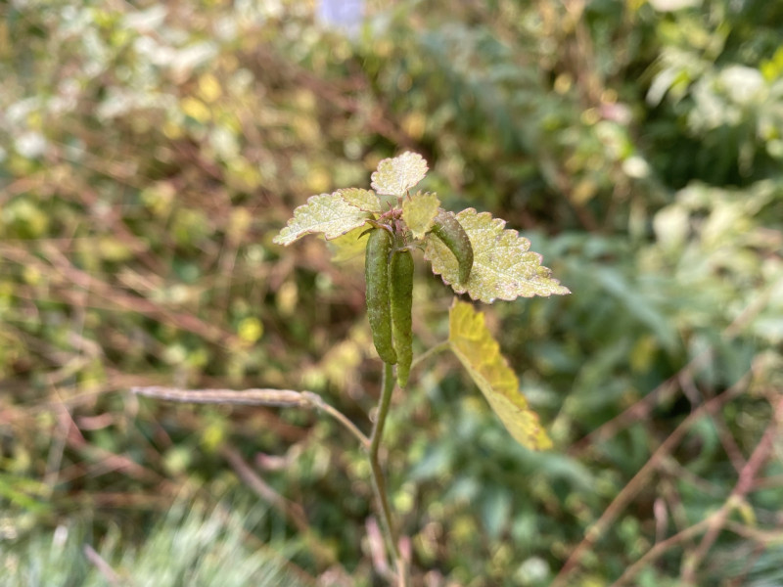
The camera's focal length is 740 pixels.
What is the Euclidean distance between the serrated leaf at 493,375 and the elongated seed capsule at 402,310? Answer in a sentence.
A string stretched from the serrated leaf at 493,375 to the elongated seed capsule at 402,310 would measure 3.7 centimeters.
what is distance of the serrated leaf at 493,375 to the camera
Answer in a sentence.
Measured from the camera, the serrated leaf at 493,375 is 15.6 centimeters away.
The serrated leaf at 493,375 length? Answer in a sentence.
Measured end to end, the serrated leaf at 493,375 is approximately 3.5 centimeters.
